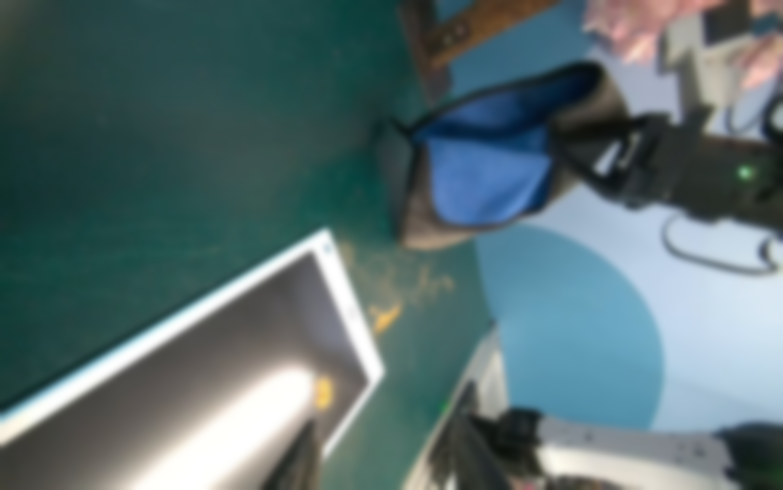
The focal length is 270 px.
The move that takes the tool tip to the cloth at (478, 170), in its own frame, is 9.6 cm to the right, 3.7 cm up and 23.5 cm forward.
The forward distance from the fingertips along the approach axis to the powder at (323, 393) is 12.7 cm.
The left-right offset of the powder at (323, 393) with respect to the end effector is 6.4 cm to the left.
